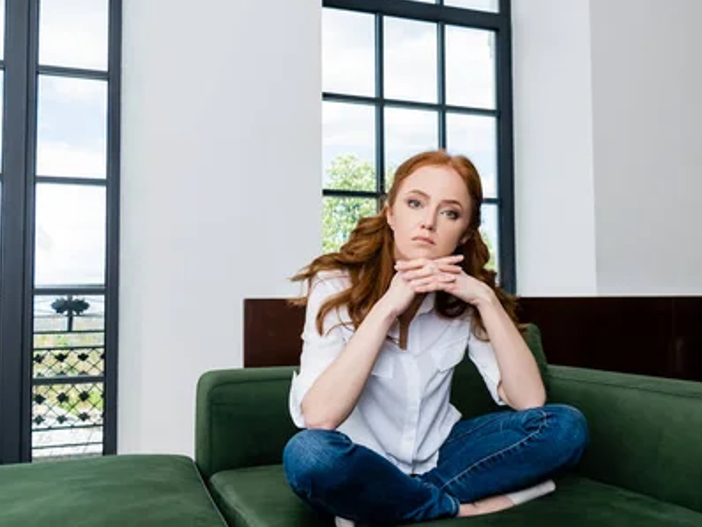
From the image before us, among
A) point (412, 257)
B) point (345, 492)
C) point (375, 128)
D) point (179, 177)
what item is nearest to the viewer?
point (345, 492)

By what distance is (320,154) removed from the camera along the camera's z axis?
2.88 m

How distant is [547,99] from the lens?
3.42 meters

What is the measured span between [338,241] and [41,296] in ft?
3.85

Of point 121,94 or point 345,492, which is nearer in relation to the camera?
point 345,492

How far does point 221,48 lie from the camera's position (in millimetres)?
2793

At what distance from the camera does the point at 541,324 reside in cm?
273

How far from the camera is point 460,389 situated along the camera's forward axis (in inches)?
70.9

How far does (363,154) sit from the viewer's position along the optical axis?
3.36m

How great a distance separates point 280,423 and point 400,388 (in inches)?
18.2

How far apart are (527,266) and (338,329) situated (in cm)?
230

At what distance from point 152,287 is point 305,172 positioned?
2.24ft

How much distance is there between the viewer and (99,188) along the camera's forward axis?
9.96 feet

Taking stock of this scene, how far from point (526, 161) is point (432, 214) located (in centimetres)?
231

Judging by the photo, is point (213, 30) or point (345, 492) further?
point (213, 30)

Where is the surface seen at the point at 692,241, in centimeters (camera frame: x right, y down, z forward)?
(156, -10, 336)

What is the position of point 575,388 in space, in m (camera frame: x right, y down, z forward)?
(0.49, 0.27, 1.61)

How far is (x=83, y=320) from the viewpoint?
9.84 ft

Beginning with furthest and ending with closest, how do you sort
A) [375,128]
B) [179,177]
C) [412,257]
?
[375,128] → [179,177] → [412,257]

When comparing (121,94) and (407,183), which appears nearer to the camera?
(407,183)

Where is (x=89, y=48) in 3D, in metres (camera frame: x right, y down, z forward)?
(-1.01, -0.84, 3.06)

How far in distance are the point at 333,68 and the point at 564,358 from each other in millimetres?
1589

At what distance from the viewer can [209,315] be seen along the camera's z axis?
8.95 ft
